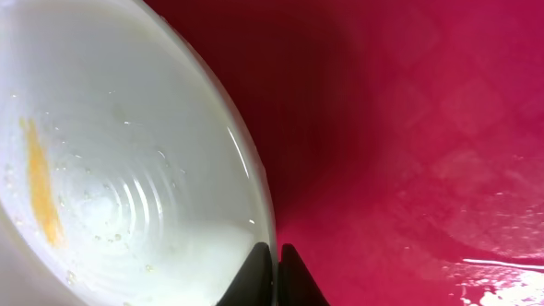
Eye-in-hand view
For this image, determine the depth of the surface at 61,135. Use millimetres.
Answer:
126
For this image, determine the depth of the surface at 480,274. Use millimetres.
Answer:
91
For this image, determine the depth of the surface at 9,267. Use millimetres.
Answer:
158
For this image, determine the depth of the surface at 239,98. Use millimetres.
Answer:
100
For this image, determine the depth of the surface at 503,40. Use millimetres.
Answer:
72
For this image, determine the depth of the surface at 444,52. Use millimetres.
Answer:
77
